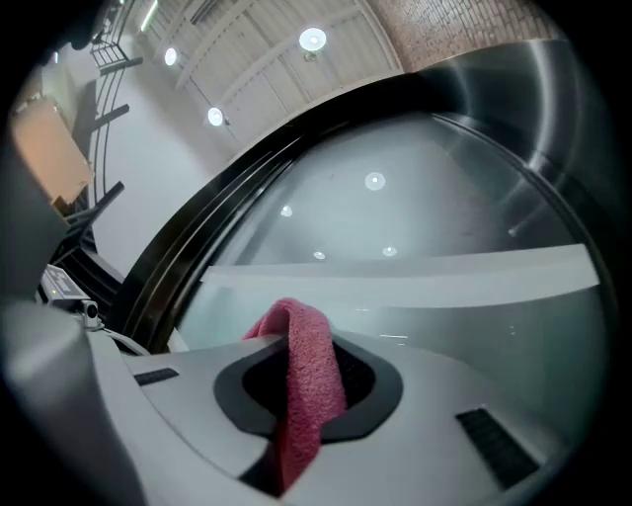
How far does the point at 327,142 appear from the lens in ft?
2.189

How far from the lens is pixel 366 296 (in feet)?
0.437

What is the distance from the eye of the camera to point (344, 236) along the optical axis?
20.0 cm

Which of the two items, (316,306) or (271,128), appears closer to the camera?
(316,306)

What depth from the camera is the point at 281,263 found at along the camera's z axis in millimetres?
229

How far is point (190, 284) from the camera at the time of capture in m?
0.330

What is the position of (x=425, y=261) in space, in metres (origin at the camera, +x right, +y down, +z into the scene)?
(0.105, 0.008, 0.124)

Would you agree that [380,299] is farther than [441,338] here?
Yes

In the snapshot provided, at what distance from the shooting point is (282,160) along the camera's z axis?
638 mm

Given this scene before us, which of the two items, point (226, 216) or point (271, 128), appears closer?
point (226, 216)

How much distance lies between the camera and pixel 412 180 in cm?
20.6

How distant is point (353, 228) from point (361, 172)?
0.582 feet

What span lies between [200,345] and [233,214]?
0.381 metres

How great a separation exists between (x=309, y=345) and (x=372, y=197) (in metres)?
0.229

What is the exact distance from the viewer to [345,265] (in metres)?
0.168

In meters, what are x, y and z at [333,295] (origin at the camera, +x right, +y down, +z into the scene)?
(0.018, 0.045, 0.151)

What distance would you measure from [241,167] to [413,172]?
1.523 metres

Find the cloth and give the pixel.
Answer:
(301, 380)
